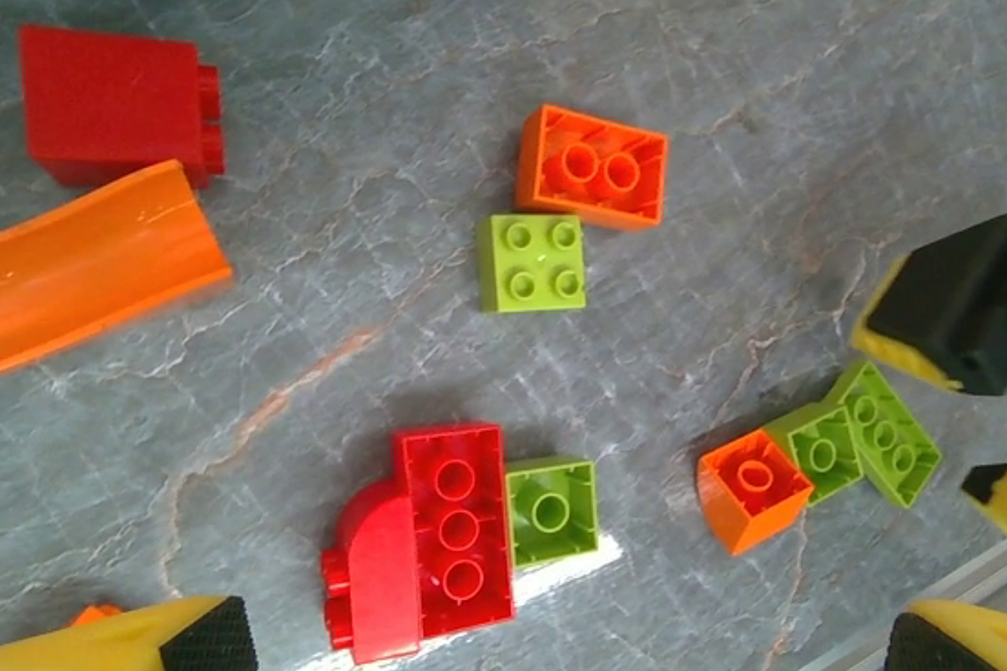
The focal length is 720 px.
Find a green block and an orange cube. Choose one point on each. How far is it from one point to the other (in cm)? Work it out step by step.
Green block: at (529, 254), depth ≈ 23.6 cm
Orange cube: at (754, 493), depth ≈ 26.9 cm
Difference in the image plane ≈ 11.8 cm
Depth difference = 26.9 − 23.6 = 3.3 cm
Distance = √(difference in the image plane² + depth difference²) = √(11.8² + 3.3²) = 12.3 cm
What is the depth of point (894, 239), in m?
0.329
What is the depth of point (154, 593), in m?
0.210
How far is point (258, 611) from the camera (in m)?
0.222
